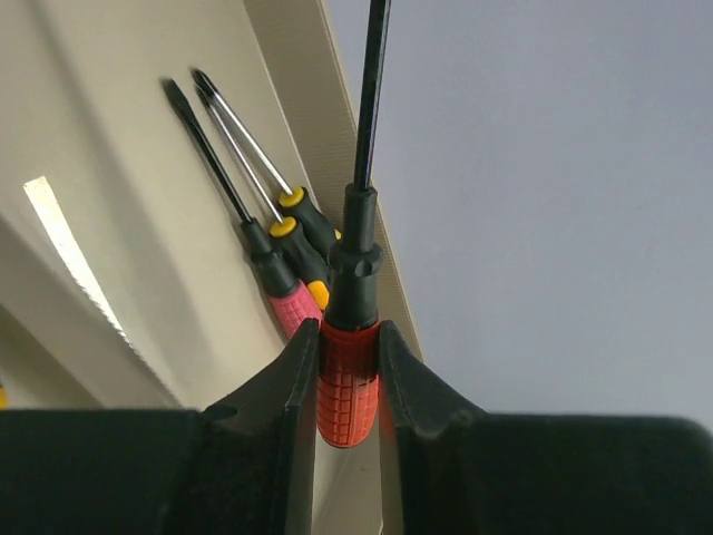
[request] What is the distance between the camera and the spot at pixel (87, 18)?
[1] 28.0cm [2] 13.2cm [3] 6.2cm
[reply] 2
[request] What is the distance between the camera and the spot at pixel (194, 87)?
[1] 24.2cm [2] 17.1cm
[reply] 2
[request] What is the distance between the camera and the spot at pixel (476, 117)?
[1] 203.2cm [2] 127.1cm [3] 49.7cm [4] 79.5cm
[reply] 3
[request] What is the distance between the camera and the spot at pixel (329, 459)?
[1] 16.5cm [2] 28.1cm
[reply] 2
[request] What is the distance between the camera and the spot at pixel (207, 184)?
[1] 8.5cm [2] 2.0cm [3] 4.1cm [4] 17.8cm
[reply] 4
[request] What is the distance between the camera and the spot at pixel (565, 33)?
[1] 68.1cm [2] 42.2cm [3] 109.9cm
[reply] 2
